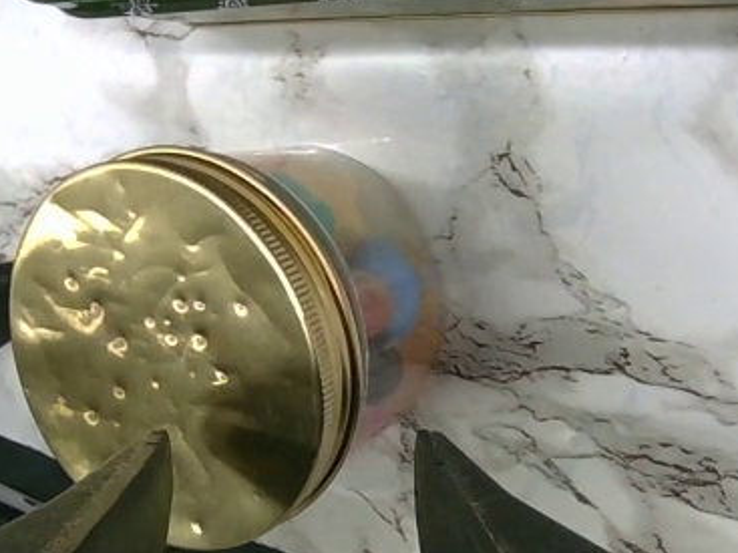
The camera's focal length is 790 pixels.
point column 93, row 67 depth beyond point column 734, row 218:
2.7 inches
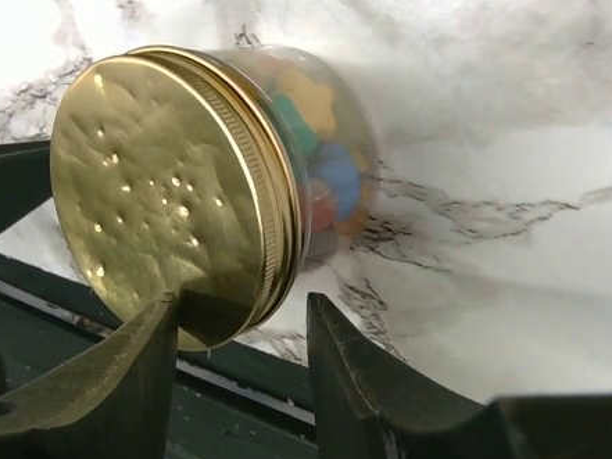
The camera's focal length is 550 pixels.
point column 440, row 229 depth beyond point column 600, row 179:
1.1 inches
